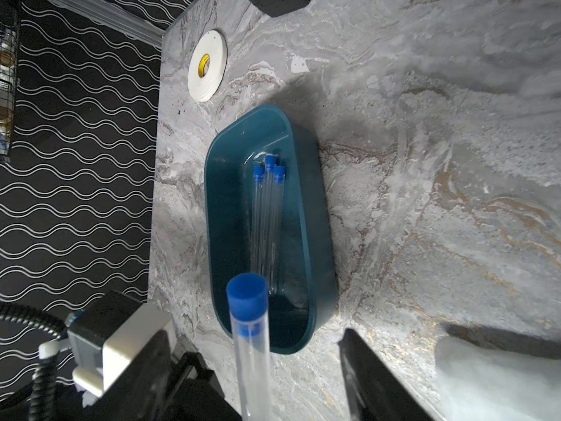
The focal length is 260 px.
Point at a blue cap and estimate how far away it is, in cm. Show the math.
Pixel: (248, 286)
Opposite edges: (227, 298), (267, 296)
Size in the image = √((267 - 227)² + (298 - 296)²) = 40 px
Actual size ≈ 1.4 cm
Distance from the camera = focal length · actual size / size in the image = 260 · 1.4 / 40 = 9.1 cm
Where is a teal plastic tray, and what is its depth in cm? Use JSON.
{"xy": [264, 133], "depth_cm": 34.4}
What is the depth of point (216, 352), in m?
0.45
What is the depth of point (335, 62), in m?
0.30
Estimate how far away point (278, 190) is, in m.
0.35
